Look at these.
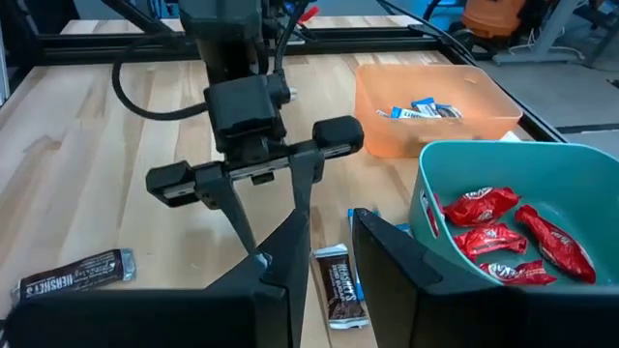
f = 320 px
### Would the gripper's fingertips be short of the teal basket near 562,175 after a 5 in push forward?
Yes.

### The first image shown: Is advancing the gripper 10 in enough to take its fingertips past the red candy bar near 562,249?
Yes.

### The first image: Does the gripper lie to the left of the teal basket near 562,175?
Yes.

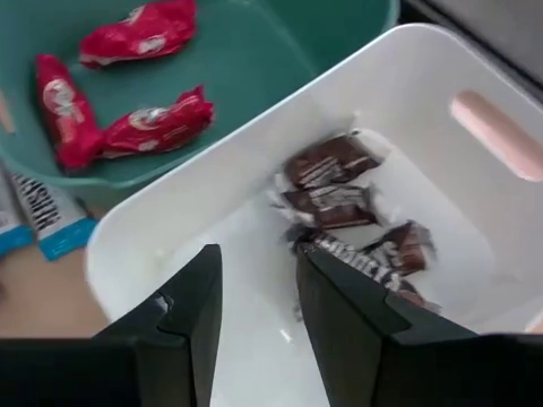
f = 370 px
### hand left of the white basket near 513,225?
Yes.

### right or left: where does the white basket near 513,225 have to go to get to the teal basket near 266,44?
Left.

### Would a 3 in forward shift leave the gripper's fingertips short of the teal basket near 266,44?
Yes.

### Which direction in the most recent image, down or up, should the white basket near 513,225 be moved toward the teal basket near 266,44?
Up.

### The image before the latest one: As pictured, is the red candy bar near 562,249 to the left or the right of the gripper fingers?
Right.

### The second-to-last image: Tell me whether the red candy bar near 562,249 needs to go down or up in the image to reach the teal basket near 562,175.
Up.

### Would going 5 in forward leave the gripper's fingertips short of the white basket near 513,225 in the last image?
No.

